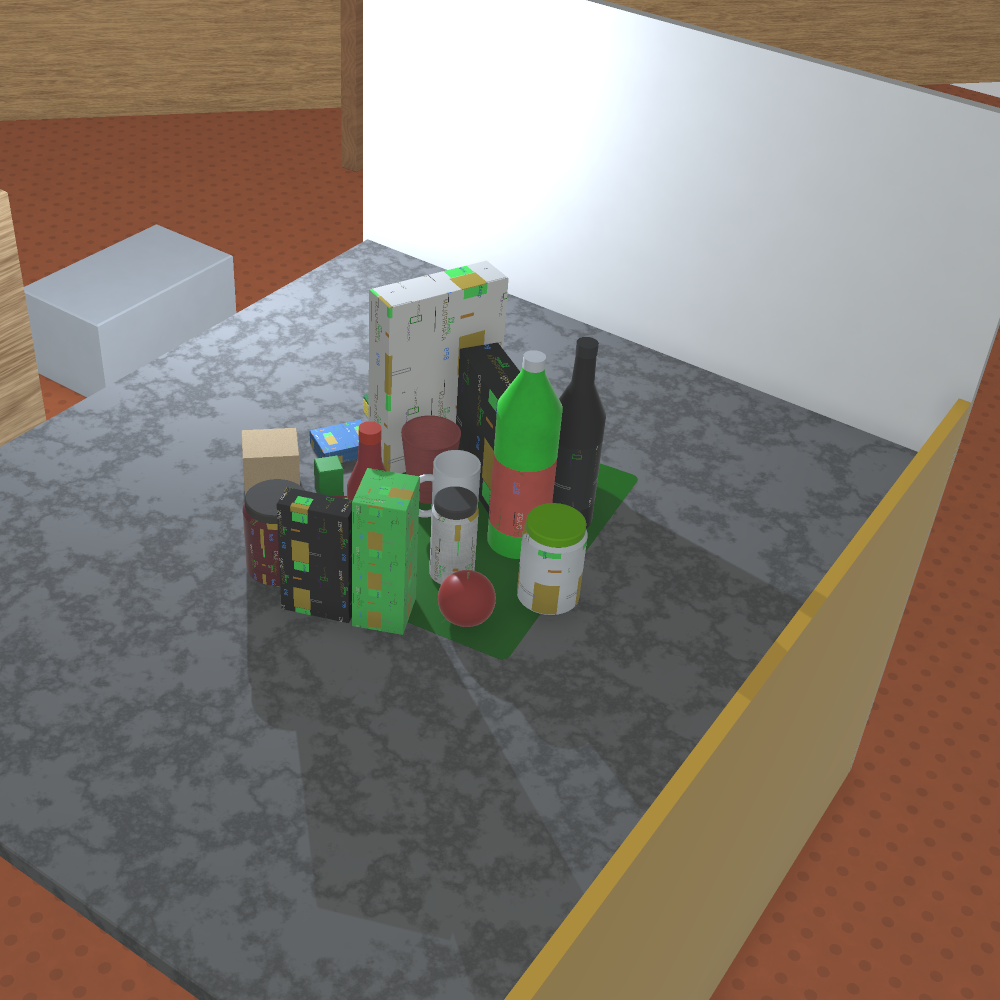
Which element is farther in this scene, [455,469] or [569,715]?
[455,469]

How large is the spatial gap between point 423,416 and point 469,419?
0.224ft

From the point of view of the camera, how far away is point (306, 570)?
1.765 meters

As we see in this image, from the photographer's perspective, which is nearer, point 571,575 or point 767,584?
point 571,575

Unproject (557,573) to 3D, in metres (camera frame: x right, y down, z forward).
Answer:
(0.076, 0.097, 1.789)

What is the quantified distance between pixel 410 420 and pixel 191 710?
1.832 feet

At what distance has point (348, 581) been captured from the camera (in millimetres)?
1759

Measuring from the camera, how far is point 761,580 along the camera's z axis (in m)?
1.930

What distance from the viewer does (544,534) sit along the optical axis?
1765mm

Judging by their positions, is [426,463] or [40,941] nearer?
[426,463]

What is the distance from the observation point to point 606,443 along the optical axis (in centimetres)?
217.2

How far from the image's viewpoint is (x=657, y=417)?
88.21 inches

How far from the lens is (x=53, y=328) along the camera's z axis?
342.4 cm

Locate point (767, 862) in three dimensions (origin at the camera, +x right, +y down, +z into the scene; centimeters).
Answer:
(43.2, 58.6, 219.4)

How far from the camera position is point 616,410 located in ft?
7.379

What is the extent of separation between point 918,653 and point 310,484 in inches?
60.37

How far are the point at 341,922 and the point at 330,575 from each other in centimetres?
47.6

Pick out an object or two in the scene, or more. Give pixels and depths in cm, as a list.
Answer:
- bottle (580,434): 187.8 cm
- block (329,476): 198.2 cm
